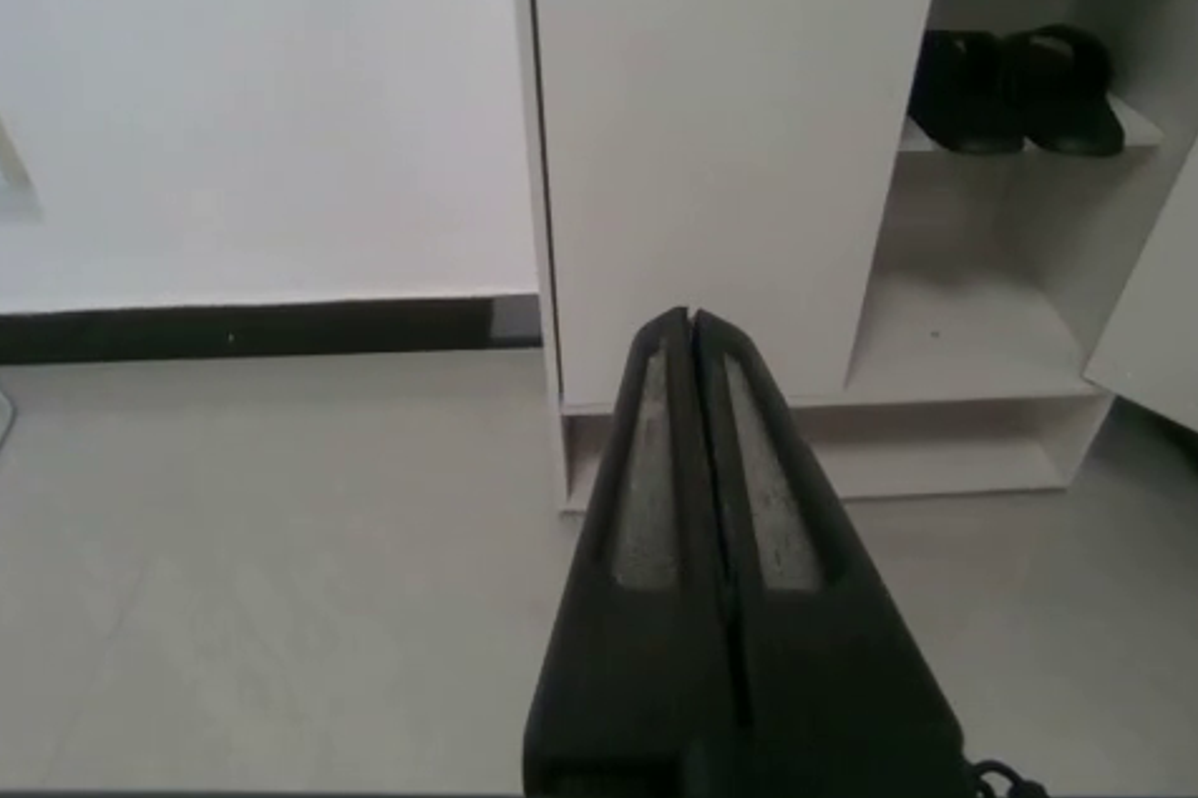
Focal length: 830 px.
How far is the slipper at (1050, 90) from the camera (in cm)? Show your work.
Actual size: about 7.6 cm
Opposite edges: (1002, 90), (1106, 90)
Size in the image = 1106 - 1002 = 104 px
Depth = focal length * actual size / size in the image = 830 * 7.6 / 104 = 60.7 cm
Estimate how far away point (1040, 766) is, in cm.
61.8
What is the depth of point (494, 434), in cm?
85.1
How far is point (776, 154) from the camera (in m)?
0.537
